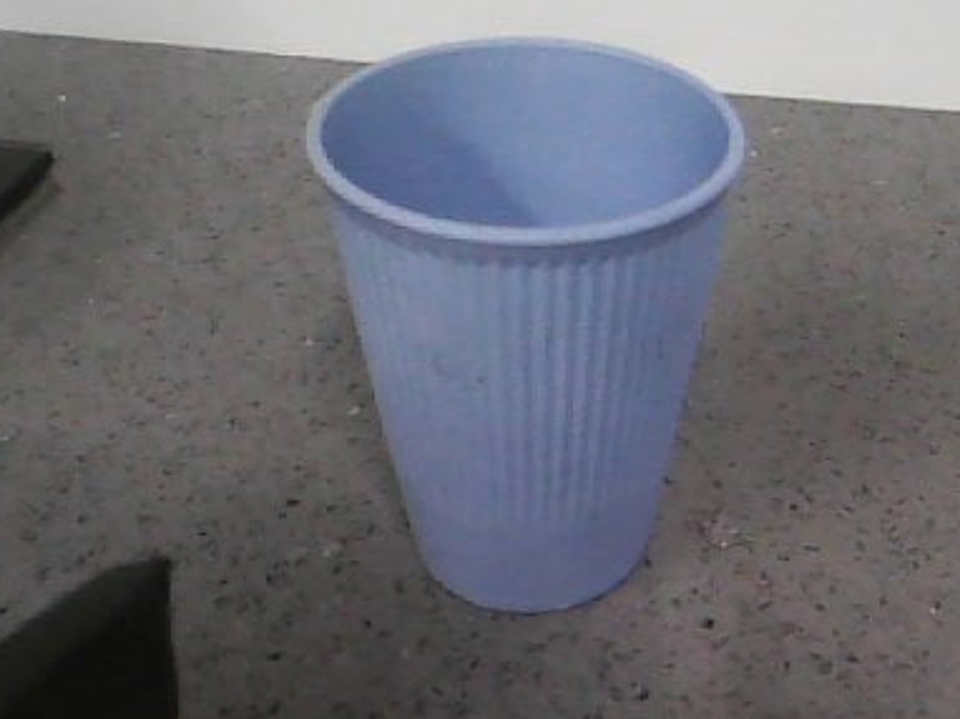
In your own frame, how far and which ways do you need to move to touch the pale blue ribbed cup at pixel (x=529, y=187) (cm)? 2.7 cm to the left; 0.1 cm up; 16.9 cm forward.
